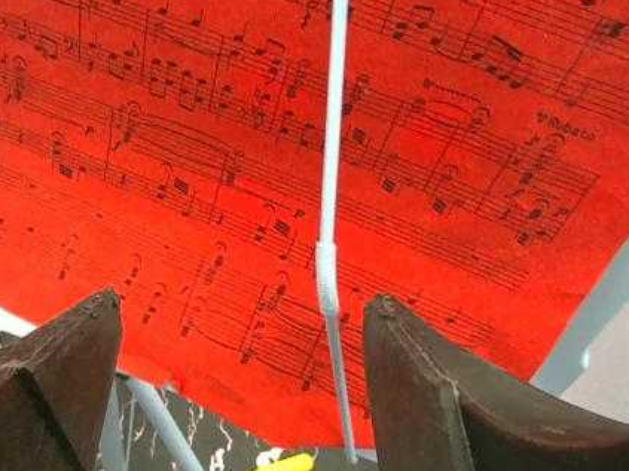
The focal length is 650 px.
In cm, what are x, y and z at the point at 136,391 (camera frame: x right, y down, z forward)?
(-11.1, 9.7, 39.4)

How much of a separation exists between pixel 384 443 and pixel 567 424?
0.176 feet

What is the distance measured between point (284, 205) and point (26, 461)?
0.357ft

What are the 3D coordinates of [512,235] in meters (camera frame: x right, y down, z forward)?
(0.051, 0.000, 0.172)

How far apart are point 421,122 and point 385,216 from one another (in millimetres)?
30

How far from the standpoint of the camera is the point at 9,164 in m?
0.201

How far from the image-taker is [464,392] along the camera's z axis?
8.6 centimetres

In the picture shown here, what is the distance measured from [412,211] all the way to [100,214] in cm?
9.8

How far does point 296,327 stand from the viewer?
7.89 inches

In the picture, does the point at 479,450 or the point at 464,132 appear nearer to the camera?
the point at 479,450

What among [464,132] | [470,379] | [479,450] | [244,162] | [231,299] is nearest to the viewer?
[479,450]

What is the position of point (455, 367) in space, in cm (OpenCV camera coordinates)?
(2.1, 2.0, 9.9)

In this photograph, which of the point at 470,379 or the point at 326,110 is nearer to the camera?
the point at 470,379

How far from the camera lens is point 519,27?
0.139m

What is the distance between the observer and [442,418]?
0.085 meters

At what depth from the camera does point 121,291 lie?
0.207 meters

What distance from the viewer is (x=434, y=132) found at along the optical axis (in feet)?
0.525

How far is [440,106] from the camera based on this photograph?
0.509 feet

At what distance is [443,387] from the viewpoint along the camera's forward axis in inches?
3.50

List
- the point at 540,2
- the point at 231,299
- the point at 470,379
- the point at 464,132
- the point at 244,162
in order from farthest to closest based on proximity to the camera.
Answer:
the point at 231,299
the point at 244,162
the point at 464,132
the point at 540,2
the point at 470,379

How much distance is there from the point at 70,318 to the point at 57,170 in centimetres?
9.4

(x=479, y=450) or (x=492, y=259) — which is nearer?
(x=479, y=450)

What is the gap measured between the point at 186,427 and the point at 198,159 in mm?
523
